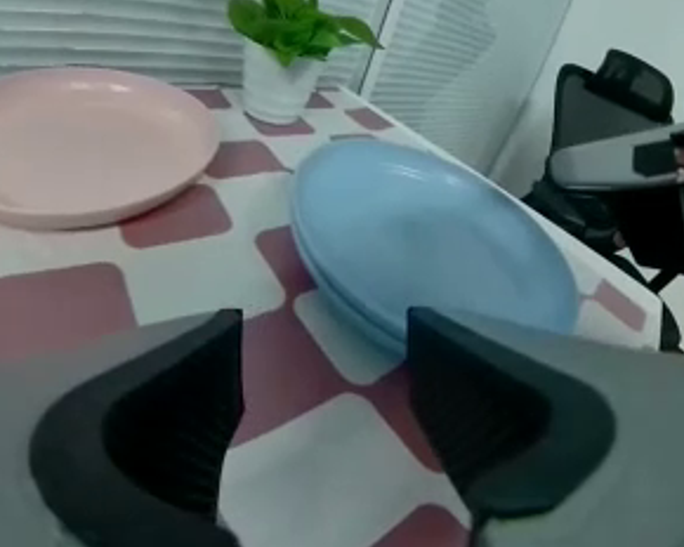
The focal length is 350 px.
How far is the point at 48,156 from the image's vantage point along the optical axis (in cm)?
24.7

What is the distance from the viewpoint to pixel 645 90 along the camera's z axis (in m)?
0.934

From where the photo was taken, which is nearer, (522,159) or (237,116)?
(237,116)

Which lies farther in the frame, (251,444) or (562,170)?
(562,170)

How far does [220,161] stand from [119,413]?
1.025 ft

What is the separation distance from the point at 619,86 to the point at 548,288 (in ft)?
3.995

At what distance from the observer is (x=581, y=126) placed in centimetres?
106.1

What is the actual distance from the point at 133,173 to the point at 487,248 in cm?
33.1

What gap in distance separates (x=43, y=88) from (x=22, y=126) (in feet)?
0.165

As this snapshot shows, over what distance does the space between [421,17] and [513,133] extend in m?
1.087

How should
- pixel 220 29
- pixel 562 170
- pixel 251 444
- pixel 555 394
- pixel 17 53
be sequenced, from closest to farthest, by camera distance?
pixel 555 394, pixel 251 444, pixel 562 170, pixel 17 53, pixel 220 29

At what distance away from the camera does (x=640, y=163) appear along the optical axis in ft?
0.555

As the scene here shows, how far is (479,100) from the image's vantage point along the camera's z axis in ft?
3.512

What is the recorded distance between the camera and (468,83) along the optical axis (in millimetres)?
947

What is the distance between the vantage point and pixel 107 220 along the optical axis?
0.709 feet

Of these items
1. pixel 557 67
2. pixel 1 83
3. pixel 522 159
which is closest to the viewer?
pixel 1 83

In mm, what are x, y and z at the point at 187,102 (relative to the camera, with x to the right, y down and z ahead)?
(-166, -171, 324)

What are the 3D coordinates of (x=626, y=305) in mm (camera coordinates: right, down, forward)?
(309, 57, 355)

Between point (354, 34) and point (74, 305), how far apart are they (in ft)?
1.382

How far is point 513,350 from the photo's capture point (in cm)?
7.3

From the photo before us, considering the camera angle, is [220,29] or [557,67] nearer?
[220,29]

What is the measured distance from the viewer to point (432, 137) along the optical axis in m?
1.036

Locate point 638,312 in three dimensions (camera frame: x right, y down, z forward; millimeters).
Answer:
(322, 67, 351)
